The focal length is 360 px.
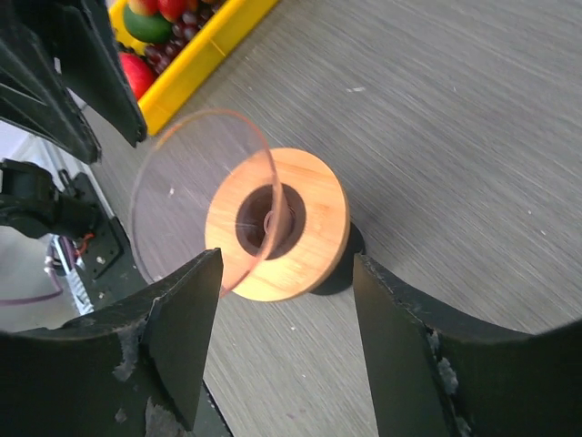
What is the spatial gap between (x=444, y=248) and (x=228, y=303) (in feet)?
0.83

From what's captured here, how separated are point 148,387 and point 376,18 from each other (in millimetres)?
497

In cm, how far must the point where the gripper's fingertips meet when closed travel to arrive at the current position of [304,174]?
13.1

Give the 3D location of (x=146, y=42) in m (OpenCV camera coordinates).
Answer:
(-0.229, -0.276, 0.555)

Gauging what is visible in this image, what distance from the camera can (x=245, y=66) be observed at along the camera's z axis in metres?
0.53

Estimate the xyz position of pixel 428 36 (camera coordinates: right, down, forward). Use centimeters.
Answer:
(16.1, -21.3, 41.5)

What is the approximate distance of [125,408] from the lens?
0.07 meters

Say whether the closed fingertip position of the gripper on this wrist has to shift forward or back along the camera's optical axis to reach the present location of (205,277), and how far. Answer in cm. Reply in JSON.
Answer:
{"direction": "back", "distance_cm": 2.5}

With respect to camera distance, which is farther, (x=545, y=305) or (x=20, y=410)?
(x=545, y=305)

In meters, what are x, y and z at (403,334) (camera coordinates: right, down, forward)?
(0.026, 0.027, 0.083)

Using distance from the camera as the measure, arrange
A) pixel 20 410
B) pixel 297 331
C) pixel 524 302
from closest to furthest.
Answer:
pixel 20 410, pixel 524 302, pixel 297 331

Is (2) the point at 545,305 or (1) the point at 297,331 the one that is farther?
(1) the point at 297,331

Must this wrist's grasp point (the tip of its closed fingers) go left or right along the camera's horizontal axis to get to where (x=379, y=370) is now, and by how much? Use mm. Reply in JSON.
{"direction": "right", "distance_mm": 29}

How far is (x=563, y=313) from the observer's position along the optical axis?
0.972ft

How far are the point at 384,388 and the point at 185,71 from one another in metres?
0.53

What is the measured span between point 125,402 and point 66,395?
0.055 ft

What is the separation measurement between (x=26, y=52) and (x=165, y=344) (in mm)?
179

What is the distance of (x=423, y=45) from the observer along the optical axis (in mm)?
415

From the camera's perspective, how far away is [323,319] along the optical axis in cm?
38.0

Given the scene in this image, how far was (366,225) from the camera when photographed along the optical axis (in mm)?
388

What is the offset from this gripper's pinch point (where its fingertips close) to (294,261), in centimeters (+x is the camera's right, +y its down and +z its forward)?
(0.4, 1.3, 10.4)

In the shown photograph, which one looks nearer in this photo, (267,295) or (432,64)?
(267,295)

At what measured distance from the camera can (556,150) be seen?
1.082ft

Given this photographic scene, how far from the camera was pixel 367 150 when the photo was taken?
41.0cm

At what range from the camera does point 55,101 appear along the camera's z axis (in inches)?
7.44

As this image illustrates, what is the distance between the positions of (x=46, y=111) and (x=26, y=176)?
0.34 meters

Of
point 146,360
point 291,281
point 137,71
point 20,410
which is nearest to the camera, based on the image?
point 20,410
